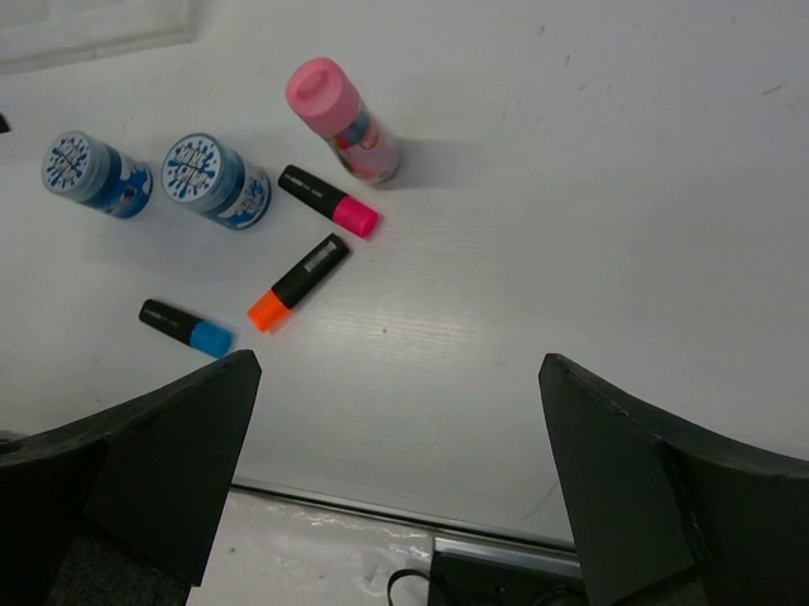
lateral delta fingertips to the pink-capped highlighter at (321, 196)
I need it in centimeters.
Around 7.7 cm to the left.
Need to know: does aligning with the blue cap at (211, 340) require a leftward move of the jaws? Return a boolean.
true
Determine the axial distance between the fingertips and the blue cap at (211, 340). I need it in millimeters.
About 173 mm.
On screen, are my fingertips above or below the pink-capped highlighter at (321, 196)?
In the photo, the fingertips are below the pink-capped highlighter at (321, 196).
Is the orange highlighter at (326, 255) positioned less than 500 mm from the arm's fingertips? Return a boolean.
true
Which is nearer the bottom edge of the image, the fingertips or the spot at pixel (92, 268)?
The fingertips are nearer the bottom of the image than the spot at pixel (92, 268).
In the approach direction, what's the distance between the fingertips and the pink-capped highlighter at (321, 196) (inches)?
10.3 in.
